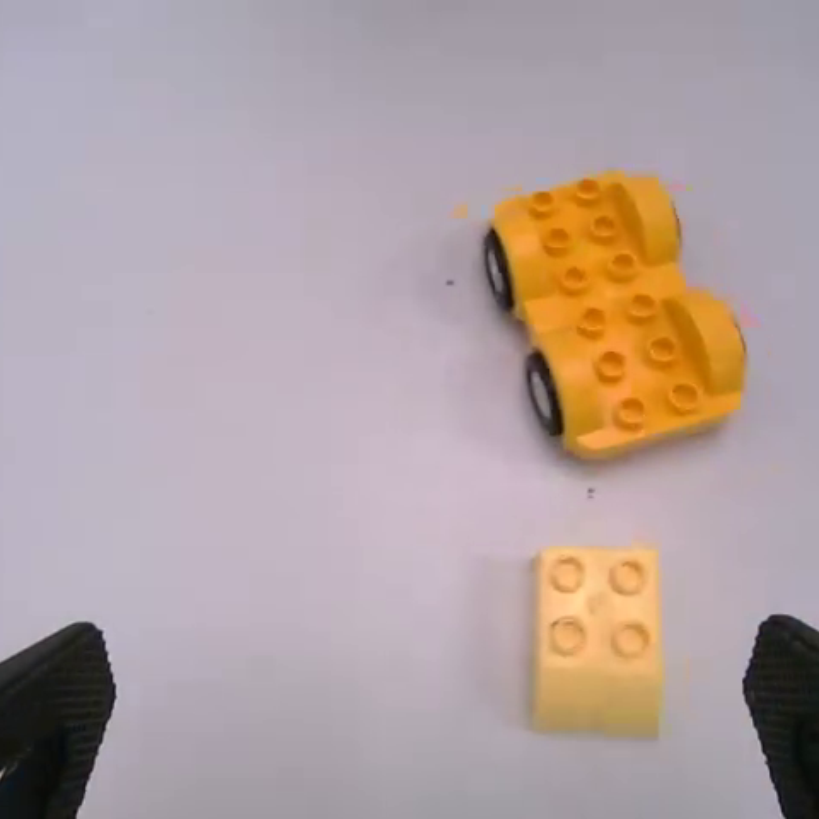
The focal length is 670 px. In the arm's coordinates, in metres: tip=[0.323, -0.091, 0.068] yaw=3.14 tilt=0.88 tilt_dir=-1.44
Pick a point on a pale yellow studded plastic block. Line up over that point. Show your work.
Pale yellow studded plastic block: at (596, 638)
Where the gripper would land: (489, 681)
Error right in the picture ≈ 0.029 m
Error up in the picture ≈ 0.009 m
Picture right, in the arm's axes = (cos(yaw), sin(yaw)) = (cos(3.14), sin(3.14)) = (-1.000, 0.002)
Picture up, in the arm's axes = (-sin(yaw), cos(yaw)) = (-0.002, -1.000)
Move = error right · picture right + error up · picture up = 0.029 · (-1.000, 0.002) + 0.009 · (-0.002, -1.000) = (-0.029, -0.009) m
Target = tip + move = (0.323, -0.091) + (-0.029, -0.009) = (0.294, -0.100) m
Distance to move = √((-0.029)² + (-0.009)²) = 0.030 m
Lined up before moving (within 0.02 m)? 0.030 ≥ 0.02, so no
